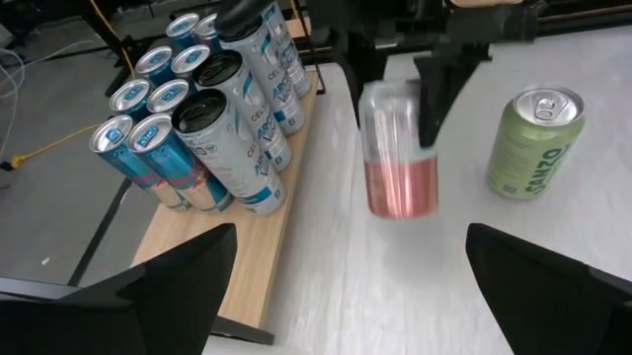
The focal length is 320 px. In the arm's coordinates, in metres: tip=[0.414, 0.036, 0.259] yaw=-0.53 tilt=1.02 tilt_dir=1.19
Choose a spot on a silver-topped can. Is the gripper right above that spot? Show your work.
Silver-topped can: pixel (109, 139)
Spot straight below the gripper: below the picture
Error right in the picture ≈ -0.256 m
Error up in the picture ≈ 0.186 m
Picture right, in the arm's axes = (cos(yaw), sin(yaw)) = (cos(-0.53), sin(-0.53)) = (0.863, -0.506)
Picture up, in the arm's axes = (-sin(yaw), cos(yaw)) = (0.506, 0.863)
Move = error right * picture right + error up * picture up = -0.256 * (0.863, -0.506) + 0.186 * (0.506, 0.863) = (-0.127, 0.290) m
Target = tip + move = (0.414, 0.036) + (-0.127, 0.290) = (0.287, 0.326) m
Length of the move = sqrt((-0.127)^2 + 0.290^2) = 0.317 m
Lined up (within 0.02 m)? 0.317 >= 0.02, so no
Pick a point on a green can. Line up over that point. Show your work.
Green can: pixel (540, 126)
Spot straight below the gripper: below the picture
Error right in the picture ≈ 0.154 m
Error up in the picture ≈ 0.152 m
Picture right, in the arm's axes = (cos(yaw), sin(yaw)) = (cos(-0.53), sin(-0.53)) = (0.863, -0.506)
Picture up, in the arm's axes = (-sin(yaw), cos(yaw)) = (0.506, 0.863)
Move = error right * picture right + error up * picture up = 0.154 * (0.863, -0.506) + 0.152 * (0.506, 0.863) = (0.210, 0.053) m
Target = tip + move = (0.414, 0.036) + (0.210, 0.053) = (0.624, 0.089) m
Length of the move = sqrt(0.210^2 + 0.053^2) = 0.217 m
Lined up before moving (within 0.02 m)? 0.217 >= 0.02, so no
